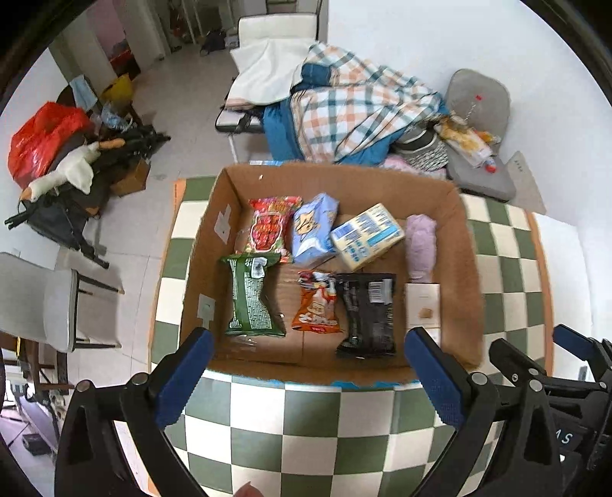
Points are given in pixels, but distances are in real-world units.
The distance separating point [268, 75] and point [469, 205] is roughly 37.6 inches.
Seen from the camera, of point [352, 95] and point [469, 205] the further one is point [352, 95].
Point [402, 429] appears at a camera distance of 10.2 inches.
